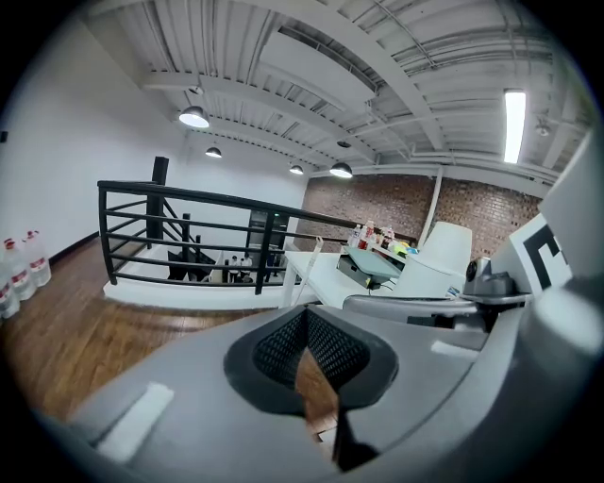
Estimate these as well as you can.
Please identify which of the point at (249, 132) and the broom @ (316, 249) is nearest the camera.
broom @ (316, 249)
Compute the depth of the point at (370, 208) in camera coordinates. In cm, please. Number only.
364.4
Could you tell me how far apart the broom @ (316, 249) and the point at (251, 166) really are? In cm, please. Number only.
602.0
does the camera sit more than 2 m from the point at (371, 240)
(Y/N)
N
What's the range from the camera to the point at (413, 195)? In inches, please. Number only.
102.9
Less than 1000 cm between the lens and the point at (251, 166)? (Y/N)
Y
